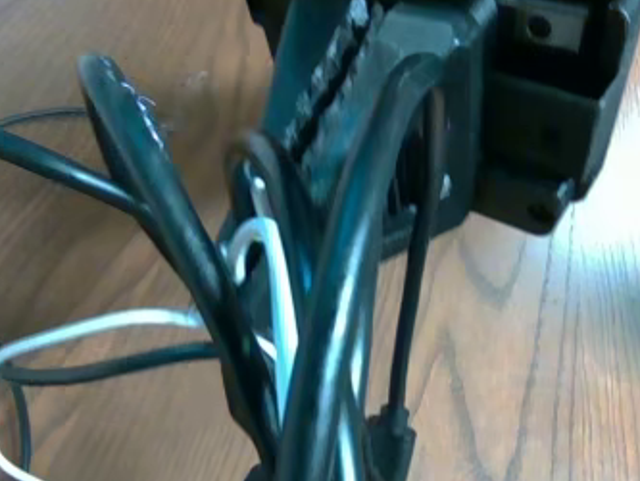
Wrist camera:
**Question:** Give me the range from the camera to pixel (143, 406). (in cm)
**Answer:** 31.7

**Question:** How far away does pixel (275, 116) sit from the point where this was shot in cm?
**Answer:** 15.4

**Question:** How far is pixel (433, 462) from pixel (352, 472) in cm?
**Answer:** 29.5

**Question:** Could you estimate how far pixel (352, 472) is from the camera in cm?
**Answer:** 6.8

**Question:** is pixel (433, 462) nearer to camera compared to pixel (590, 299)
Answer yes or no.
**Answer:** Yes

